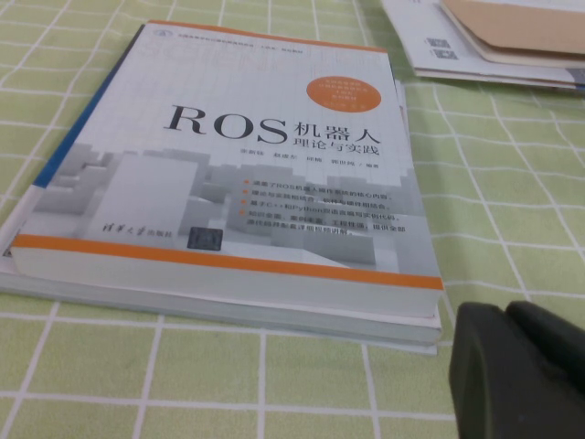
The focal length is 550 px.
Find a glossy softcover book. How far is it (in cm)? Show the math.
Pixel: (274, 156)
Opposite edges: (57, 150), (421, 204)
Apparent size = sqrt((421 - 57)**2 + (204 - 150)**2) = 368 px
True size ~ 19.7 cm
Distance from the camera = focal length * true size / apparent size = 550 * 19.7 / 368 = 29.4 cm
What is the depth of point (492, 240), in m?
0.311
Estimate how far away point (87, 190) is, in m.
0.277
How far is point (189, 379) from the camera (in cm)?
23.5
